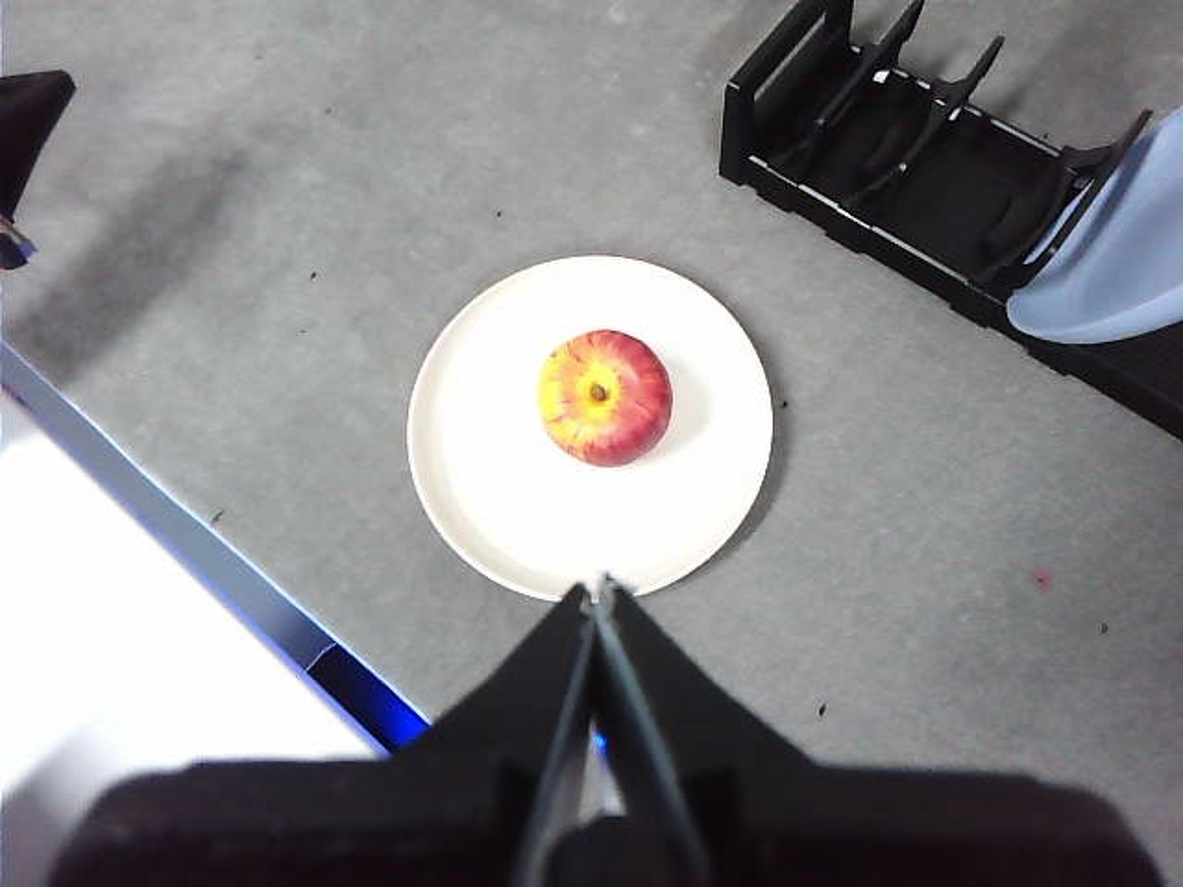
**Question:** I'm curious how wide the apple is. Use cm. Round it.
**Answer:** 7 cm.

**Question:** What distance is there between the apple at x=605, y=396 and the plate at x=544, y=522 in cm? Round it.
**Answer:** 8 cm.

